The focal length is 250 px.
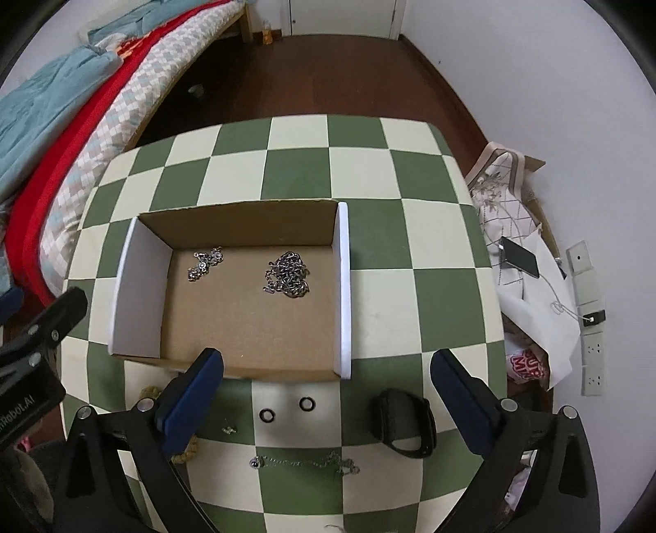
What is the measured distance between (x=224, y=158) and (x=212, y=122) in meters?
0.93

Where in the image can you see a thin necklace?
(304,462)

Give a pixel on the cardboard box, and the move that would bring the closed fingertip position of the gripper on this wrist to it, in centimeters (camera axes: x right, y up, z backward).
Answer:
[246,320], offset (-7.2, -0.1, -8.7)

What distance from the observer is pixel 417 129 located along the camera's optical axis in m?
0.30

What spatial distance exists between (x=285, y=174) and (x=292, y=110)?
2.958ft

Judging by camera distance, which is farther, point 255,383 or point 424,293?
point 424,293

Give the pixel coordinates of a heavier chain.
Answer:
(287, 274)

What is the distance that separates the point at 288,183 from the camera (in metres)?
0.26

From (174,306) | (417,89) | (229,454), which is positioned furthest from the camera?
(417,89)

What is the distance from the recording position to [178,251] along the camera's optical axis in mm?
231

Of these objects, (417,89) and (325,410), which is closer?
(325,410)

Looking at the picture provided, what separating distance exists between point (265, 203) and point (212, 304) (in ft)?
0.36

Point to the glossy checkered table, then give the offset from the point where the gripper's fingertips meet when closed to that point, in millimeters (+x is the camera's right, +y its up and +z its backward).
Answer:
(295, 172), offset (-36, 156, -138)

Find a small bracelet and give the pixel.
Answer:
(205, 263)

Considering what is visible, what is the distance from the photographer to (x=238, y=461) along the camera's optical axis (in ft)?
0.58

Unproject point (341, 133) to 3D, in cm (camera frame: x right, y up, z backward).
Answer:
(1.9, 18.8, -28.9)

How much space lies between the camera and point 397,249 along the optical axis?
0.24 metres

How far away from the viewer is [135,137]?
15.42 inches

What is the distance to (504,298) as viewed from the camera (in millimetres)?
477

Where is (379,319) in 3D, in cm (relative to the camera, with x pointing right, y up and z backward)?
(4.7, -3.6, -22.1)

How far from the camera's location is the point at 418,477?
6.84 inches

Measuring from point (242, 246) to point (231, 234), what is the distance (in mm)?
24
